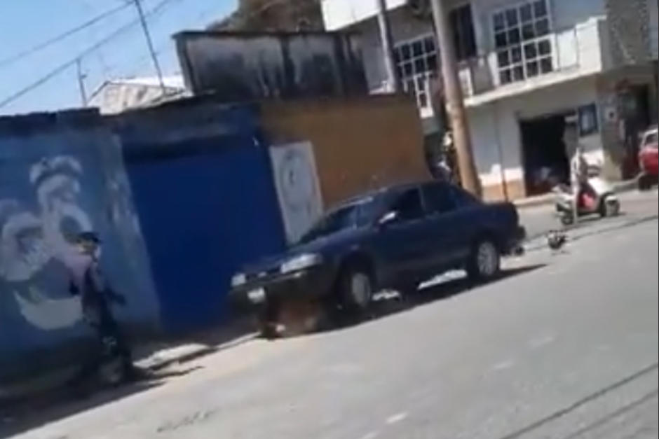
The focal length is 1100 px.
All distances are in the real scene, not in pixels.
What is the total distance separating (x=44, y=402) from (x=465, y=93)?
15504mm

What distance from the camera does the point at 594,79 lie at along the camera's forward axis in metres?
5.95

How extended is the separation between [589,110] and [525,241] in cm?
927

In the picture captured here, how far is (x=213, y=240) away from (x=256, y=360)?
4.27 m

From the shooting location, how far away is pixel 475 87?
24.3 meters

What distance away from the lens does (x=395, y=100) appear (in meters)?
16.9

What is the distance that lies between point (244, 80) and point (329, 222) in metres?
4.89

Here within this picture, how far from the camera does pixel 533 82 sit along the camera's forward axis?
15.8 m

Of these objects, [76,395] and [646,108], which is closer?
[646,108]

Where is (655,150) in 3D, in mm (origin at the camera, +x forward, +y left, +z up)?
(2645, -786, 166)

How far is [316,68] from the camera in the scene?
17.5 meters

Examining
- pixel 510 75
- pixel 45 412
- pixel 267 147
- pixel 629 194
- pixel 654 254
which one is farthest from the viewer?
pixel 510 75

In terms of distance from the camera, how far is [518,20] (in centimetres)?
1878

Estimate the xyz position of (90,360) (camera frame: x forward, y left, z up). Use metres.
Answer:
(11.06, 2.42, -1.42)

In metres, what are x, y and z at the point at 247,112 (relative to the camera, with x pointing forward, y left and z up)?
(14.52, 1.08, 1.42)

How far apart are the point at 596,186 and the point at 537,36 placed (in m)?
12.8

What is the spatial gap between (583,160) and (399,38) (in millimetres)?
21105

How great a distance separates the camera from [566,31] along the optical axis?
458 inches

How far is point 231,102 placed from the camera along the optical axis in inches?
585

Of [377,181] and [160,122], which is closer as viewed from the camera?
[160,122]

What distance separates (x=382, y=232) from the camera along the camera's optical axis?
38.0ft

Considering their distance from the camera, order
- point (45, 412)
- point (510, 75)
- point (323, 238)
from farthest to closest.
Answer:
point (510, 75) > point (323, 238) > point (45, 412)
